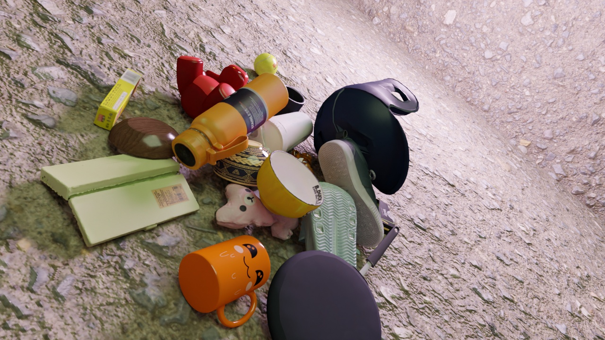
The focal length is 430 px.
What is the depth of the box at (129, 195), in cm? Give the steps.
Edge pixels: (40, 171), (198, 209)
Real size parallel to the image plane ≈ 23.1 cm
Size in the image = √((198 - 40)² + (209 - 171)²) = 163 px
Distance = focal length · real size / size in the image = 430 · 23.1 / 163 = 60.9 cm
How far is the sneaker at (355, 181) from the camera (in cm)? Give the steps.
Edge pixels: (335, 139), (371, 248)
Real size parallel to the image plane ≈ 23.0 cm
Size in the image = √((371 - 335)² + (248 - 139)²) = 115 px
Distance = focal length · real size / size in the image = 430 · 23.0 / 115 = 86.0 cm
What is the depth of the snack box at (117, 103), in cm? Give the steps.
Edge pixels: (134, 71), (99, 127)
Real size parallel to the image plane ≈ 11.4 cm
Size in the image = √((134 - 99)² + (127 - 71)²) = 66 px
Distance = focal length · real size / size in the image = 430 · 11.4 / 66 = 74.3 cm
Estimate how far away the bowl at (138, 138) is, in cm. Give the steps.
Edge pixels: (108, 135), (171, 146)
Real size parallel to the image plane ≈ 10.5 cm
Size in the image = √((171 - 108)² + (146 - 135)²) = 64 px
Distance = focal length · real size / size in the image = 430 · 10.5 / 64 = 70.5 cm
